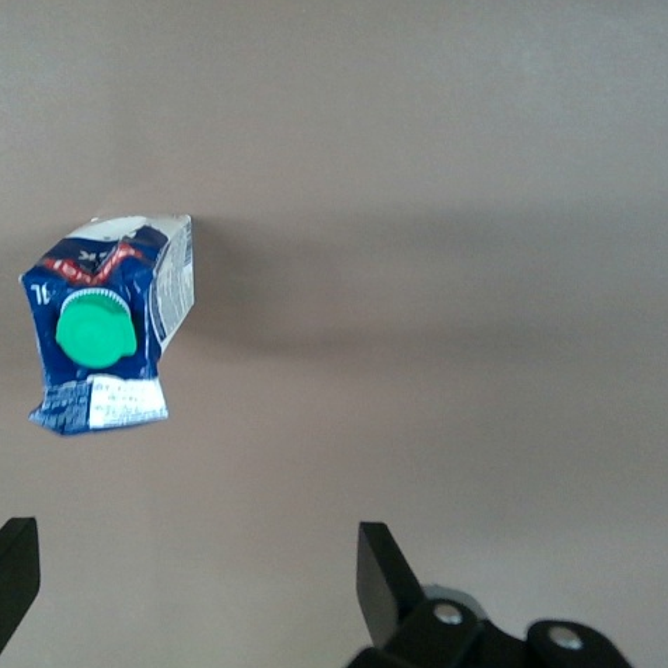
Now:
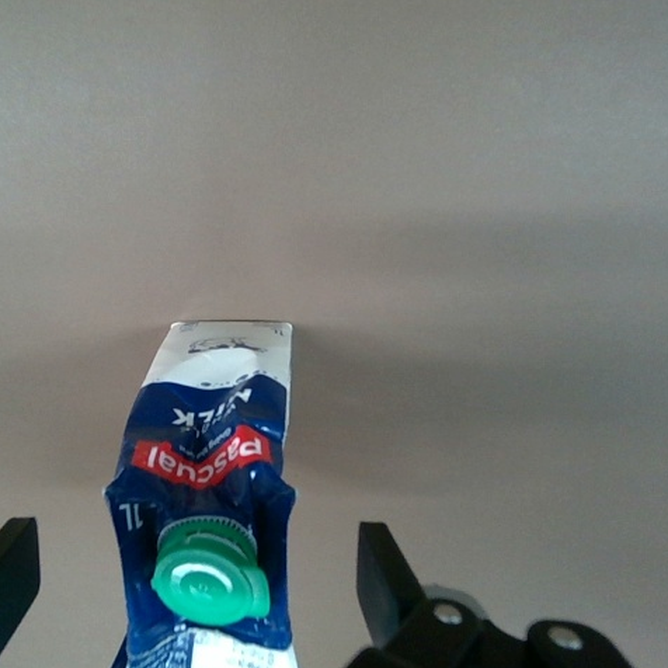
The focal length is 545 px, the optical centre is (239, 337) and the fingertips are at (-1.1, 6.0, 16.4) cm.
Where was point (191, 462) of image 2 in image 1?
[89, 274]
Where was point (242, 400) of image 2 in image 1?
[128, 237]
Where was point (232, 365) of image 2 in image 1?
[128, 225]
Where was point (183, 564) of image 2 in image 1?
[77, 317]
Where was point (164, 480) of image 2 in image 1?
[66, 278]
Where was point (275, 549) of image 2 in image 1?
[141, 312]
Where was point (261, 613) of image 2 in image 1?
[131, 351]
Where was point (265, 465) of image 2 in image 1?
[136, 260]
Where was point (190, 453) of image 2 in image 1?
[88, 270]
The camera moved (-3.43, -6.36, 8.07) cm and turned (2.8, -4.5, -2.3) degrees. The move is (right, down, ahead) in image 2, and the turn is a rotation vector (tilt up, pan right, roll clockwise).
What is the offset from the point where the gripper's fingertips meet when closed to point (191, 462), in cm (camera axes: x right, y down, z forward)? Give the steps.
Same point in image 1: (89, 274)
Lens distortion: small
Corrected for the turn = (89, 274) rotated by (-2.8, 4.5, 2.3) degrees = (137, 297)
Disparity in y = 297 - 462 = -165 px
Pixels from centre = 297 - 337 = -40 px
Depth = (focal length * move down - pixels from centre * move ahead) / disparity = (545 * (-6.36) - (-40) * 8.07) / (-165) = (-3466.2 - (-322.8)) / (-165) = -3143.4 / (-165) = 19.1 cm
Right of the camera = (x - centre x) * depth / focal length = (191 - 239) * 19.1 / 545 = -1.7 cm
Down from the camera = (y - centre y) * depth / focal length = (462 - 337) * 19.1 / 545 = 4.4 cm
From the fingertips = (right, down, depth) - fingertips = (-1.7, 4.4, 19.1) - (-1.1, 6.0, 16.4) = (-0.6, -1.6, 2.7) cm
Between the fingers? no
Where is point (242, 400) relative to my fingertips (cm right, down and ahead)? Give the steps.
Same point in image 1: (128, 237)
Lens distortion: small
Corrected for the turn = (128, 237) rotated by (-2.8, 4.5, 2.3) degrees = (176, 262)
Disparity in y = 262 - 400 = -138 px
Pixels from centre = 262 - 337 = -75 px
Depth = (focal length * move down - pixels from centre * move ahead) / disparity = (545 * (-6.36) - (-75) * 8.07) / (-138) = (-3466.2 - (-605.25)) / (-138) = -2860.95 / (-138) = 20.7 cm
Right of the camera = (x - centre x) * depth / focal length = (242 - 239) * 20.7 / 545 = 0.1 cm
Down from the camera = (y - centre y) * depth / focal length = (400 - 337) * 20.7 / 545 = 2.4 cm
From the fingertips = (right, down, depth) - fingertips = (0.1, 2.4, 20.7) - (-1.1, 6.0, 16.4) = (1.2, -3.6, 4.3) cm
Between the fingers? no
